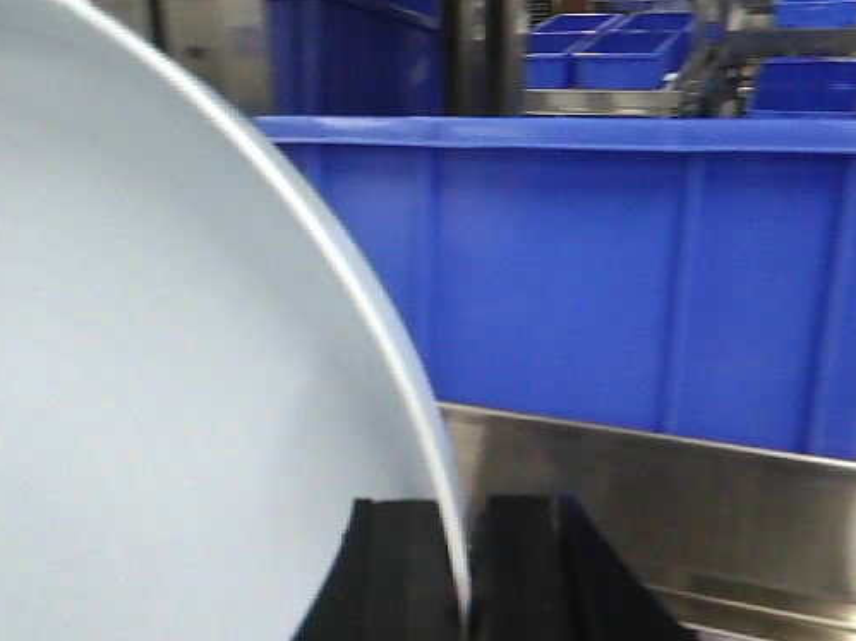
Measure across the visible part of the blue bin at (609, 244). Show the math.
Real size ≈ 15.5 cm
Opposite edges: (607, 423), (612, 120)
Apparent size = √((612 − 607)² + (423 − 120)²) = 303 px
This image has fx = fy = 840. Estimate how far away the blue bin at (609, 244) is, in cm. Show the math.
Distance from the camera = focal length × real size ÷ apparent size = 840 × 15.5 ÷ 303 = 43.0 cm
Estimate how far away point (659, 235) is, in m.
0.409
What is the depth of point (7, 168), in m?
0.149
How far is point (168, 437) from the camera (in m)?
0.157
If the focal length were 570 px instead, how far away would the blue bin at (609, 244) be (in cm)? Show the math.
Distance from the camera = focal length × real size ÷ apparent size = 570 × 15.5 ÷ 303 = 29.2 cm
